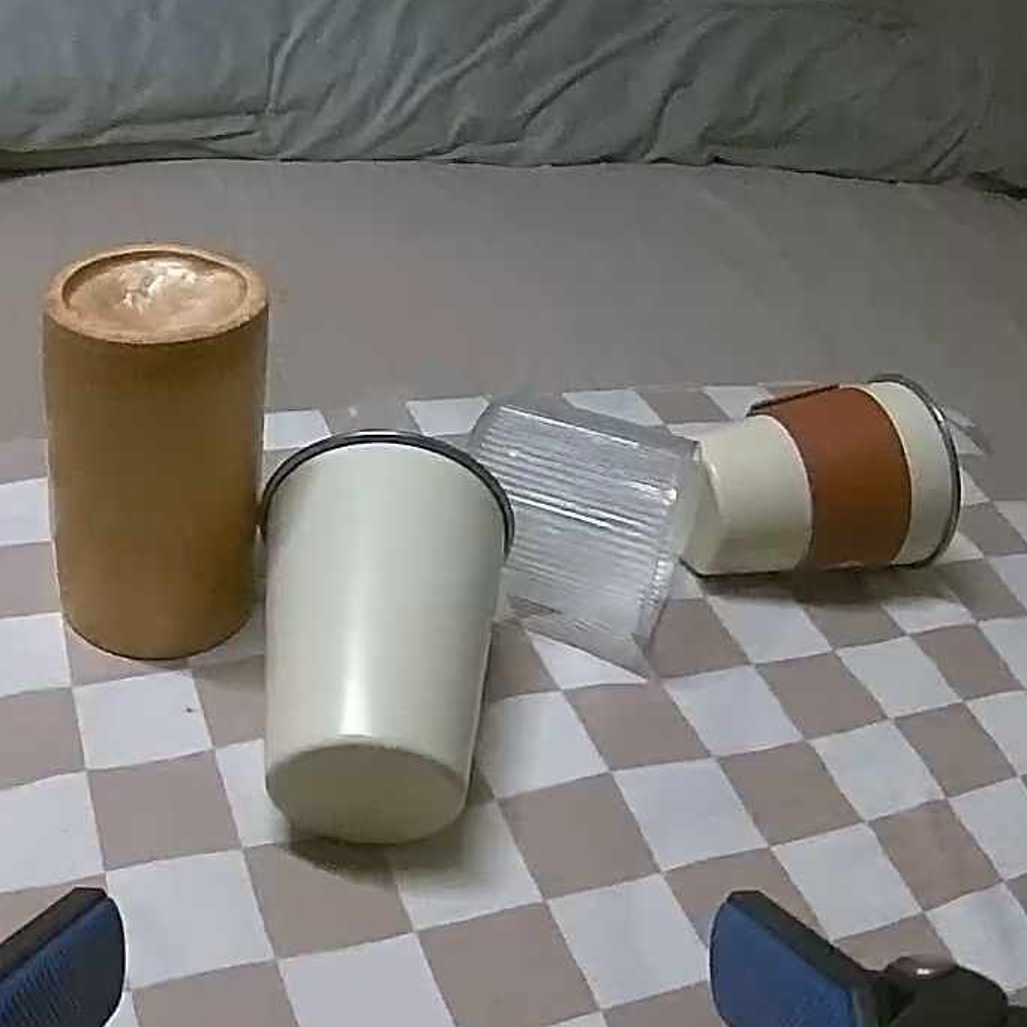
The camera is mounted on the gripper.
Wedging a spacer between the brown cylindrical cup seen at 159,450 and the cream metal cup seen at 383,642, should it be placed just right or left of the brown cylindrical cup seen at 159,450 in the image?
(1) left
(2) right
2
For a grab at the centre of this view, which way should the robot correct to get the brown cylindrical cup seen at 159,450, left or right?
(1) left
(2) right
1
After applying np.flipud to the image, which would appear lower, the cream metal cup seen at 383,642 or the brown cylindrical cup seen at 159,450?
(1) the brown cylindrical cup
(2) the cream metal cup
1
